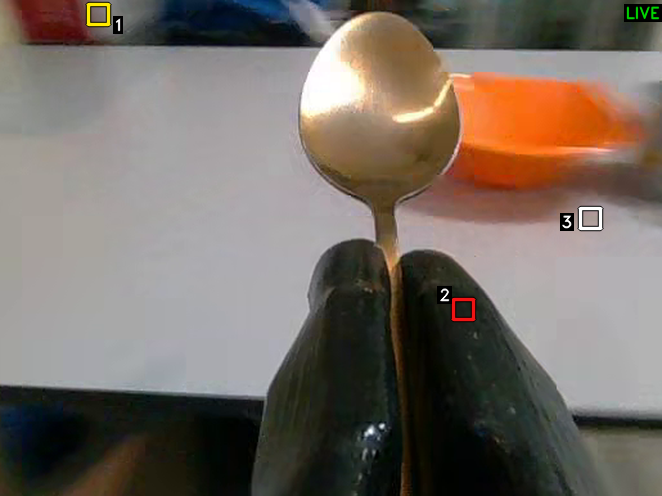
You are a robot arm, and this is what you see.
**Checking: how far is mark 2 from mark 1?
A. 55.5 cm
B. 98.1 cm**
B

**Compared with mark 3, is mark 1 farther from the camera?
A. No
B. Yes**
B

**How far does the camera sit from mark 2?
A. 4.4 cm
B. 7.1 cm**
B

